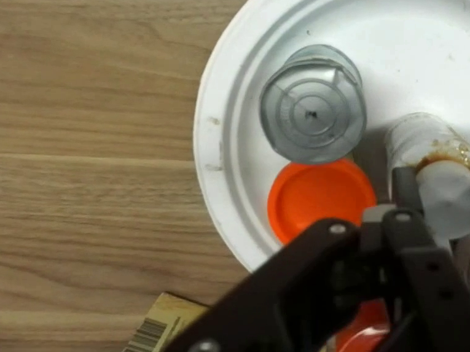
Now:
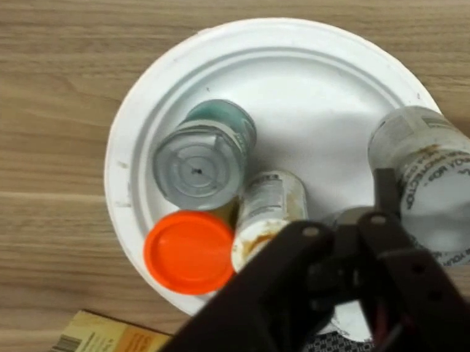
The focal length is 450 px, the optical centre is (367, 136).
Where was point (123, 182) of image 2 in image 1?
[214, 142]
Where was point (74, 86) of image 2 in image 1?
[160, 33]
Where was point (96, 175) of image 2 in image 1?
[182, 137]
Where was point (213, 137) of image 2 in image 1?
[331, 71]
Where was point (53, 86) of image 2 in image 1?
[137, 33]
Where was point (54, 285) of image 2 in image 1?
[136, 264]
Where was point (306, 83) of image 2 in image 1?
[422, 22]
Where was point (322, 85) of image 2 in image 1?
[441, 24]
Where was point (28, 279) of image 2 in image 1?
[109, 256]
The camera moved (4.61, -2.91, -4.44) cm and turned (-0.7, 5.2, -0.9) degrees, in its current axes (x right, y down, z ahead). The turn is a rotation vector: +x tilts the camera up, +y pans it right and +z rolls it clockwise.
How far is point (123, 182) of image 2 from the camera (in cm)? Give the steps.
Same point in image 1: (214, 142)
Lens distortion: small
Without the rotation = (214, 142) rotated by (0.7, -5.2, 0.9) degrees = (167, 134)
Disparity in y = 134 - 182 = -48 px
Pixels from centre = 134 - 136 = -2 px
Depth = (focal length * move down - pixels from centre * move ahead) / disparity = (450 * (-2.91) - (-2) * (-4.44)) / (-48) = (-1309.5 - 8.88) / (-48) = -1318.38 / (-48) = 27.5 cm
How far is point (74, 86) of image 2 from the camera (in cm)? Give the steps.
Same point in image 1: (160, 33)
Lens distortion: small
Without the rotation = (160, 33) rotated by (0.7, -5.2, 0.9) degrees = (109, 18)
Disparity in y = 18 - 86 = -68 px
Pixels from centre = 18 - 136 = -118 px
Depth = (focal length * move down - pixels from centre * move ahead) / disparity = (450 * (-2.91) - (-118) * (-4.44)) / (-68) = (-1309.5 - 523.92) / (-68) = -1833.42 / (-68) = 27.0 cm
